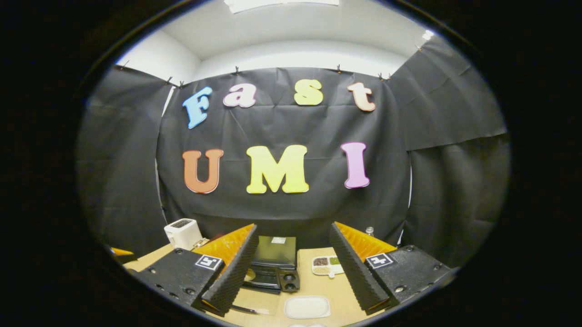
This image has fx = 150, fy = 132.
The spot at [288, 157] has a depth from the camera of 32 in.
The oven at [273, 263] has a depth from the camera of 13 in.
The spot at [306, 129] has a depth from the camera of 33 in.
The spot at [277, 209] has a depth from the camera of 30 in.
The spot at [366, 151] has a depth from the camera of 31 in.
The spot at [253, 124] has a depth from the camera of 32 in.
